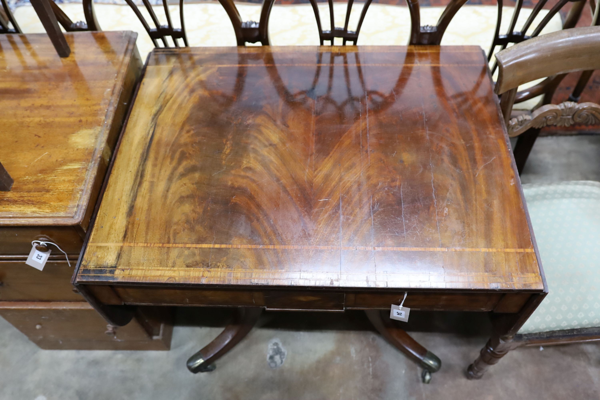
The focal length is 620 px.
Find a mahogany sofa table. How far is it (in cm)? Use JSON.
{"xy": [314, 194], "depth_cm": 133.0}
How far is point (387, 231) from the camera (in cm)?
127.1
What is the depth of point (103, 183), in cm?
136.8
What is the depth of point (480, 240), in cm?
125.2
